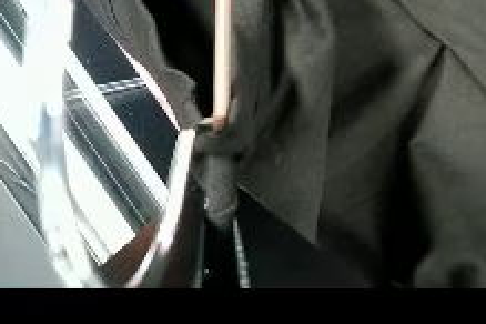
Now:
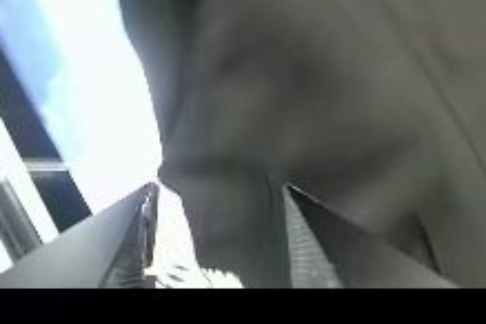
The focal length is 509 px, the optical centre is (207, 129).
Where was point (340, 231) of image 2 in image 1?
on the gripper
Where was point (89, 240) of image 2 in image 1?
on the gripper
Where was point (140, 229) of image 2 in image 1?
on the gripper
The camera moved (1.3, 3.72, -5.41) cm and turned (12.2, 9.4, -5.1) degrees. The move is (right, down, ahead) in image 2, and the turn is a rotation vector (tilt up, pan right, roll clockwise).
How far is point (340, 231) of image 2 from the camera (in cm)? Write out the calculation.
Same point in image 1: it moves with the camera, so can't triangulate
Depth ≈ 12.5 cm
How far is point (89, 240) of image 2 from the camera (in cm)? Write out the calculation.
Same point in image 1: it moves with the camera, so can't triangulate
Depth ≈ 11.8 cm
